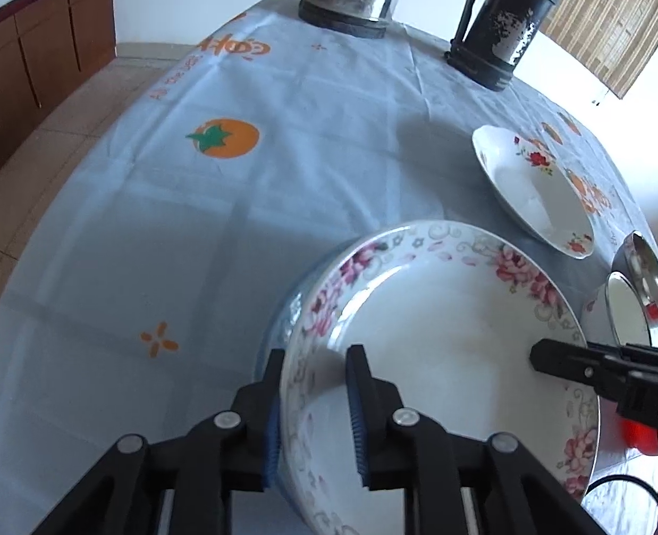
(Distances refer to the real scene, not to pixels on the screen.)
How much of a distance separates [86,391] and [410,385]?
0.541 ft

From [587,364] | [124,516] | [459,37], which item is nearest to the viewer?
[124,516]

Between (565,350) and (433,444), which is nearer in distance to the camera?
(433,444)

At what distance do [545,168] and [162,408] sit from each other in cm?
44.3

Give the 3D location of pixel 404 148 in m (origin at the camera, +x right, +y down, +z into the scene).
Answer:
(0.071, -0.111, 0.285)

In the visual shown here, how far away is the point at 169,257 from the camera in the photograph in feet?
0.573

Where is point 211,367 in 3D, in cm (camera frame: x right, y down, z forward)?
(-5.9, 5.1, 15.2)

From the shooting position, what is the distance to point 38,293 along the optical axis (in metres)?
0.138

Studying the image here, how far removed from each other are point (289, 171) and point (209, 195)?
0.063 m

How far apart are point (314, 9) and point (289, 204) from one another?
1.397 ft

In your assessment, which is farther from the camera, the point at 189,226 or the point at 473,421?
the point at 189,226

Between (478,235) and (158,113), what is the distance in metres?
0.267

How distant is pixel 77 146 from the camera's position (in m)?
1.168

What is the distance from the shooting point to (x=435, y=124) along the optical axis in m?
0.329

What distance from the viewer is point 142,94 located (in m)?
0.241

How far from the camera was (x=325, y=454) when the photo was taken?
0.365 ft

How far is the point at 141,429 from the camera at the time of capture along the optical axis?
0.411 ft

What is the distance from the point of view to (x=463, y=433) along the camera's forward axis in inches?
5.48

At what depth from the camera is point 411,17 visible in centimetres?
132.6

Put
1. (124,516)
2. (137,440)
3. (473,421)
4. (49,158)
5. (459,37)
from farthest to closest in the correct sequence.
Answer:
1. (49,158)
2. (459,37)
3. (473,421)
4. (137,440)
5. (124,516)

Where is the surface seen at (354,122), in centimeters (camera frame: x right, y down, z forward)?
(2.5, -13.7, 28.6)

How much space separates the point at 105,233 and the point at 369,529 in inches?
8.46

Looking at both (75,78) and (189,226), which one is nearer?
(189,226)
